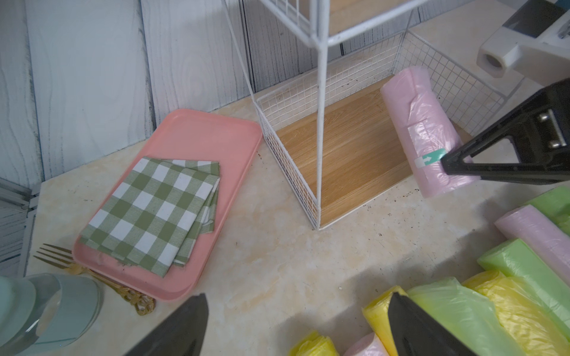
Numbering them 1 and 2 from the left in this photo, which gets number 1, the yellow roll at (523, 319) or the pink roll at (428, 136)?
The pink roll
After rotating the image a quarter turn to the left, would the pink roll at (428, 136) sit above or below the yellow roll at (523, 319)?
Below
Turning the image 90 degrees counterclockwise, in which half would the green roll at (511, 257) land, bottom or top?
Top
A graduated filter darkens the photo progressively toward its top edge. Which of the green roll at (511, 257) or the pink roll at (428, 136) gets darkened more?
The pink roll
